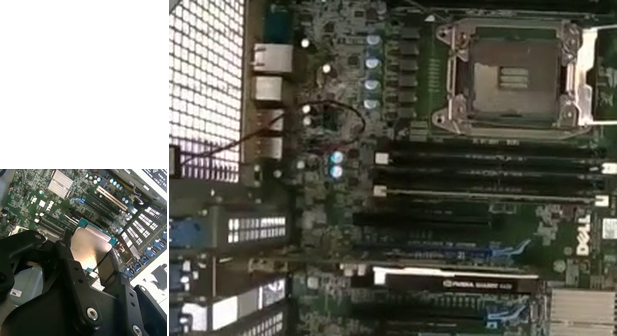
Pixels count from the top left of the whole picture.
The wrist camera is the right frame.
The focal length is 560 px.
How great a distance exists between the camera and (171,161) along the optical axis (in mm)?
250

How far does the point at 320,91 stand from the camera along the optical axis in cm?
38.2

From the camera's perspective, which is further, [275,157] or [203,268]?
[275,157]

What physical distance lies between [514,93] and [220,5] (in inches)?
7.04

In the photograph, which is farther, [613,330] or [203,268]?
[613,330]

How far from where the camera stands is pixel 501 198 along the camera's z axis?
1.181ft

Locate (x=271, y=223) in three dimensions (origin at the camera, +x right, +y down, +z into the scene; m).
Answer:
(-0.072, 0.034, 0.343)

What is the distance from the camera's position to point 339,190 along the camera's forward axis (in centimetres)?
37.6

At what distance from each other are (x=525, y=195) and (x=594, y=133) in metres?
0.06

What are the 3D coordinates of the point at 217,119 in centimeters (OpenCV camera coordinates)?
(-9.4, -2.5, 31.8)

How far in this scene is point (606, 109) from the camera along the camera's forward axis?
0.36 metres

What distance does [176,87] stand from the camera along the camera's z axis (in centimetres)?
27.6

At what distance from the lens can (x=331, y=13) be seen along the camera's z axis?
38.6 cm

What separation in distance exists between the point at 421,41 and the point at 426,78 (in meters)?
0.02

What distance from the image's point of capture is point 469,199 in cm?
36.2

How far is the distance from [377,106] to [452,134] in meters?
0.05

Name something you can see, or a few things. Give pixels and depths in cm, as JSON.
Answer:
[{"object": "finned silver heatsink", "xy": [582, 317], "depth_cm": 34.2}]

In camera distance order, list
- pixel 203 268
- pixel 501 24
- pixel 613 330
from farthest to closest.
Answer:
pixel 501 24
pixel 613 330
pixel 203 268
